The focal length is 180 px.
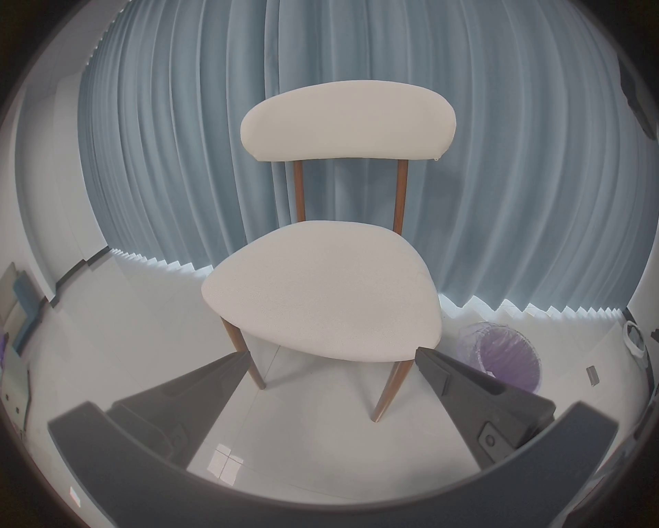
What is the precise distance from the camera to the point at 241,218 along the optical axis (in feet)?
2.475

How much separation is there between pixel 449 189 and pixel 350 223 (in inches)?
14.09

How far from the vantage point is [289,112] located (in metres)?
0.317

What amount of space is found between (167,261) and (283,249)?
1331 mm

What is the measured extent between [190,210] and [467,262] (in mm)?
1379

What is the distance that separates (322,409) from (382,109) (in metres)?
0.790

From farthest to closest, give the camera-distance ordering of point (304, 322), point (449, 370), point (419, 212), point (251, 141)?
point (419, 212) → point (251, 141) → point (304, 322) → point (449, 370)

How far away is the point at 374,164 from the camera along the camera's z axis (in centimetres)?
55.6

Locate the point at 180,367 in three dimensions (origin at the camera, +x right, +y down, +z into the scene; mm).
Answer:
(-607, 418, 526)

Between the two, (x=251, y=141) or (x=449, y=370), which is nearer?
(x=449, y=370)

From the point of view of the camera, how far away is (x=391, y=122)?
29.4 centimetres

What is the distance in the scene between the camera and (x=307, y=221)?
502mm

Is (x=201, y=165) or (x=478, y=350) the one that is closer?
(x=478, y=350)

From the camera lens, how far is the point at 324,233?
0.427 m

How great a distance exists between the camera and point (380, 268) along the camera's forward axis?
295mm

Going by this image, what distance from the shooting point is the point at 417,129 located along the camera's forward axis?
0.280 meters

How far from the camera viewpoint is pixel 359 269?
0.974ft

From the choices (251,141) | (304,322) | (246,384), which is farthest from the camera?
(246,384)

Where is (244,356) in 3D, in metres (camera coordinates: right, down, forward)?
(-0.047, 0.051, 0.086)

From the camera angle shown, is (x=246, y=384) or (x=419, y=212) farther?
(x=419, y=212)

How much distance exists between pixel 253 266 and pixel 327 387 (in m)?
0.466

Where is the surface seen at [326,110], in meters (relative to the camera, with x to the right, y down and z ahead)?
(-0.007, -0.331, 0.308)

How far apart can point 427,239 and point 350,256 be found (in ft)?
1.517
